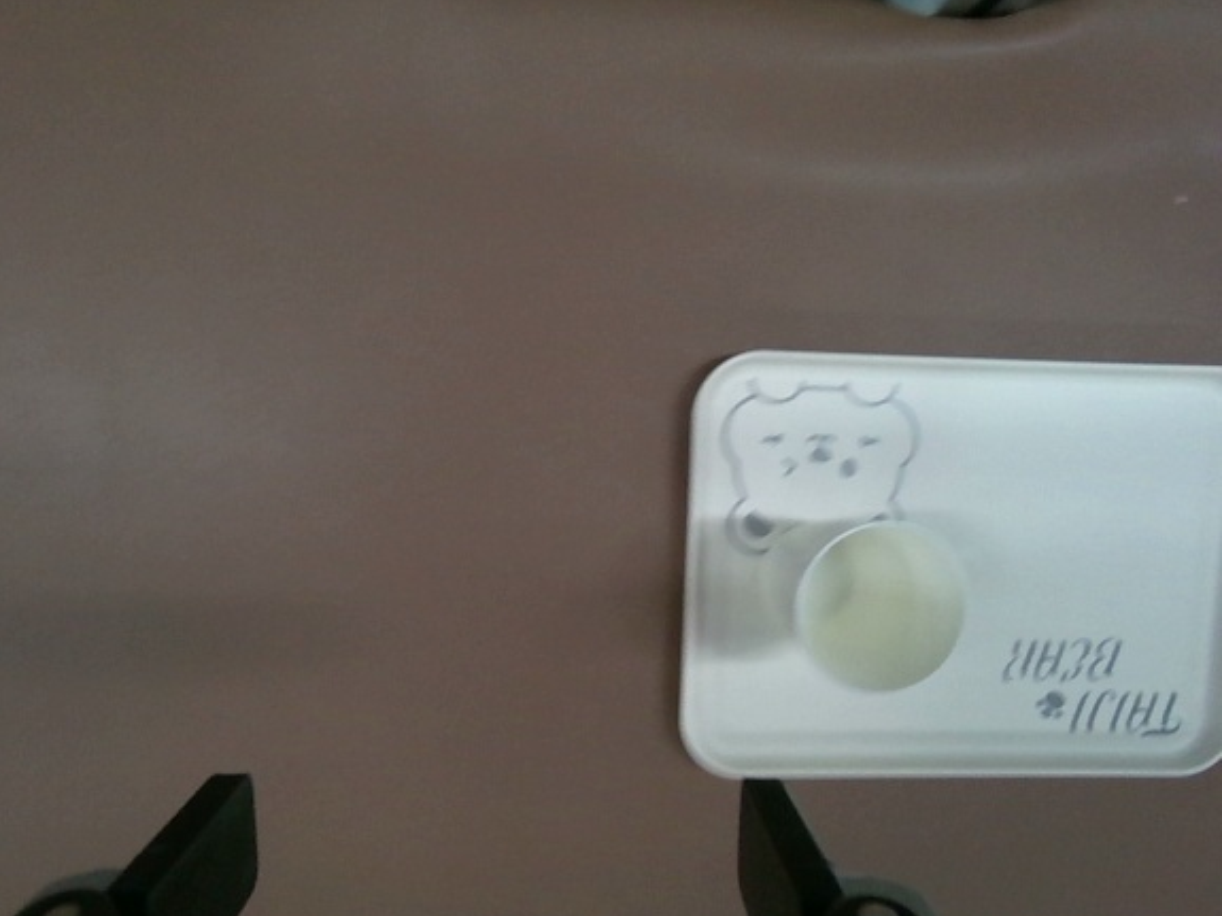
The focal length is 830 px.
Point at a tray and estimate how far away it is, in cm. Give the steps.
Position in the image: (1095, 447)
Endpoints: (949, 360), (949, 776)
Size in pixels = 776 - 360 = 416 px
True size ≈ 22.3 cm
Depth = focal length × true size / size in pixels = 830 × 22.3 / 416 = 44.5 cm
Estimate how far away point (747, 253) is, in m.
0.42
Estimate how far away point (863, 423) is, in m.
0.42
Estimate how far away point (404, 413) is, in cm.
41.5
